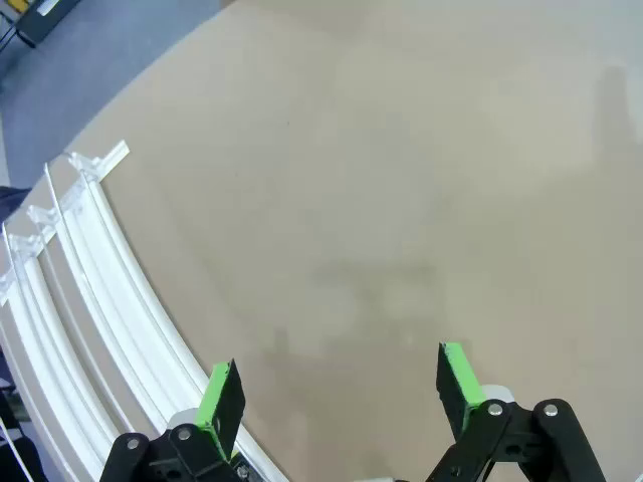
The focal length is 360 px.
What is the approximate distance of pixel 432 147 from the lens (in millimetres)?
252

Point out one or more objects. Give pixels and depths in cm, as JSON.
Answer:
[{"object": "dispenser", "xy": [95, 291], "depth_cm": 27.1}, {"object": "matte tan table", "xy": [401, 150], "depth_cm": 25.5}]

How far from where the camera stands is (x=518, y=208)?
9.38 inches

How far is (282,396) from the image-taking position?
9.63 inches

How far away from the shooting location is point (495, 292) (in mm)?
234

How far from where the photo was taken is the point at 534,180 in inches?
9.40

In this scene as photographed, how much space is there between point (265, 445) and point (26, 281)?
0.295m

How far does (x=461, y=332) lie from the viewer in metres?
0.234

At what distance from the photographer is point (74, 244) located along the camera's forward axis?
28.1 centimetres

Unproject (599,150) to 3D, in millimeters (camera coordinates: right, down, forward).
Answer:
(224, -91, 233)

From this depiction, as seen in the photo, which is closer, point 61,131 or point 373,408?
point 373,408

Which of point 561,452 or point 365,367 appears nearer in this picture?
point 561,452

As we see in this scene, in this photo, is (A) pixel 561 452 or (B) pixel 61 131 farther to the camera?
(B) pixel 61 131

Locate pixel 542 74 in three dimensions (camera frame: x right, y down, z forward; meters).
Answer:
(0.184, -0.160, 0.247)

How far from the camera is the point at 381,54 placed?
10.55 inches

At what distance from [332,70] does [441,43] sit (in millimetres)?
98

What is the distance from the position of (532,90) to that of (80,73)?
5.379ft

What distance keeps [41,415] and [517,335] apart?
451 mm
